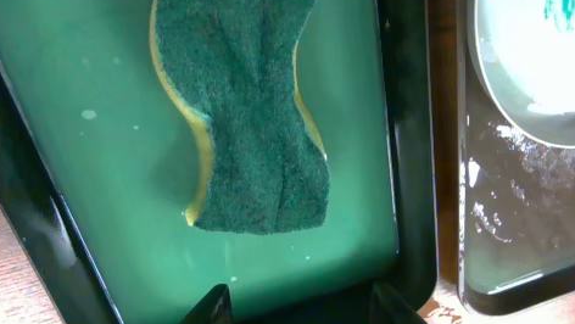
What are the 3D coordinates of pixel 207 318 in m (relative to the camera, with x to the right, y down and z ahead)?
(-0.015, 0.030, 0.076)

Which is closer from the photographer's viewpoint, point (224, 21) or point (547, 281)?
point (224, 21)

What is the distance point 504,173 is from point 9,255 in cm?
29.7

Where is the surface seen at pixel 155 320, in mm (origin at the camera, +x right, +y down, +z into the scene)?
(-78, 94, 235)

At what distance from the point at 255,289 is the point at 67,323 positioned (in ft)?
0.330

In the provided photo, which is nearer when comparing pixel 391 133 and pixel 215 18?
pixel 215 18

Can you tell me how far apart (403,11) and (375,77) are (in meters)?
0.038

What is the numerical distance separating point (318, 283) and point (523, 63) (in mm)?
184

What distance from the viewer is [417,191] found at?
0.708ft

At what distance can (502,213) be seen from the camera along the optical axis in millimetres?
271

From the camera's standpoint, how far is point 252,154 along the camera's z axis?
0.613 feet

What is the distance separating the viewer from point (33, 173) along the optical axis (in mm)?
183

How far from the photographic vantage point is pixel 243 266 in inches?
9.27

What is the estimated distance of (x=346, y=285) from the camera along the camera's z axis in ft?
0.840

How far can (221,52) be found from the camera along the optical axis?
16.7 cm

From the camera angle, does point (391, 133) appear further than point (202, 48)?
Yes

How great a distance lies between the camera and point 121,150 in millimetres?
198

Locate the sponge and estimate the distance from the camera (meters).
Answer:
(243, 104), 0.179 meters
